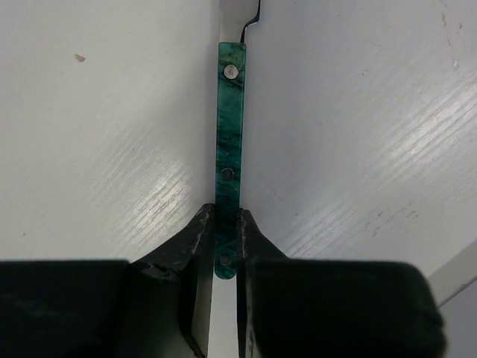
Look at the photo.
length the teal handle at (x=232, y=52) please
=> 4.4 in.
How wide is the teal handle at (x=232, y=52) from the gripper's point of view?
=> 0.5 in.
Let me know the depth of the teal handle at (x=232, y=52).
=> 4.9 in.
